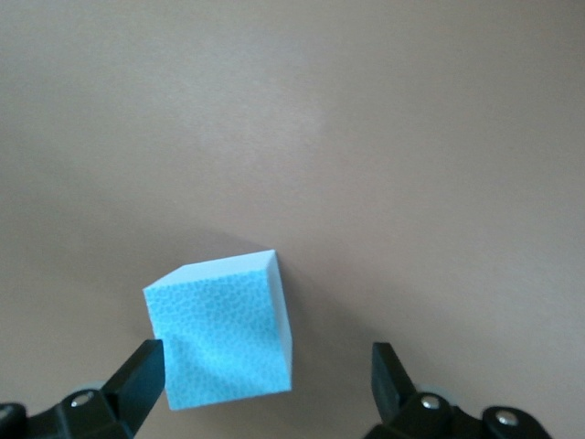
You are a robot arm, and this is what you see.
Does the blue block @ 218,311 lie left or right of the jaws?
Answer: Left
